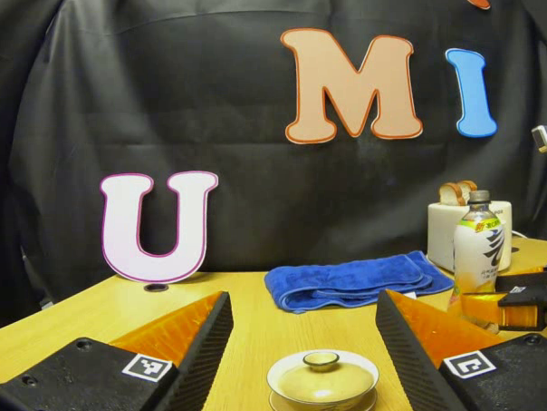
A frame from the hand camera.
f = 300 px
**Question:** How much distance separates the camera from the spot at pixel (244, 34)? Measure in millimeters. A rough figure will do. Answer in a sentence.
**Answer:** The z-distance from the camera to the spot at pixel (244, 34) is 580 mm.

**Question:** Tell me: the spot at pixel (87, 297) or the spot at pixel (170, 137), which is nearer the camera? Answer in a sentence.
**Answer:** Comparing the spot at pixel (87, 297) and the spot at pixel (170, 137), the smaller distance from the camera belongs to the spot at pixel (87, 297).

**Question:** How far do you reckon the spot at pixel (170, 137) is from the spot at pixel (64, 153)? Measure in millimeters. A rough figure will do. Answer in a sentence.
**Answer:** A straight line from the spot at pixel (170, 137) to the spot at pixel (64, 153) would be 288 mm long.

